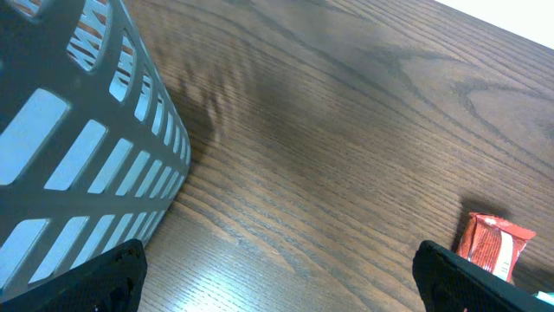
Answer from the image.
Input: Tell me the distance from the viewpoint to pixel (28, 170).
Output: Its depth is about 3 in.
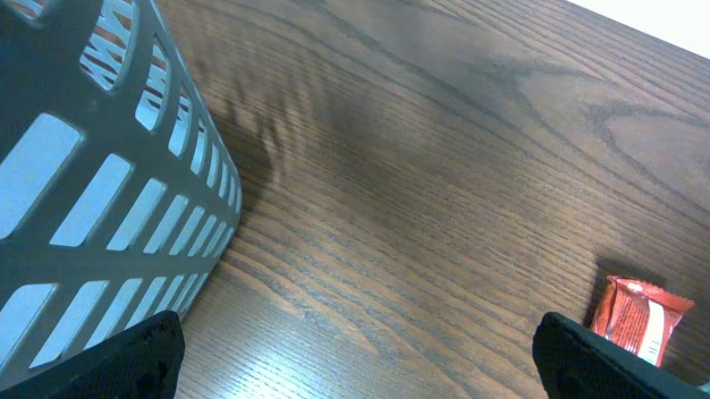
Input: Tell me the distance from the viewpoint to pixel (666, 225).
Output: Its depth is about 11 in.
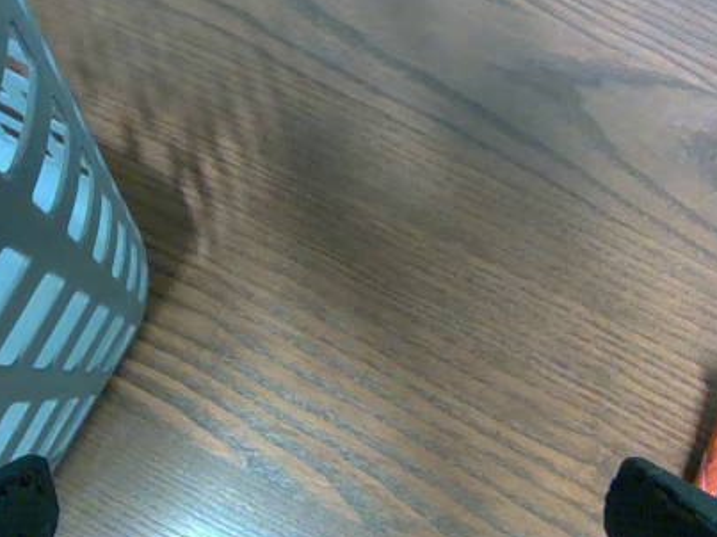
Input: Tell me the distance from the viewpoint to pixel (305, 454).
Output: Its depth is about 10 in.
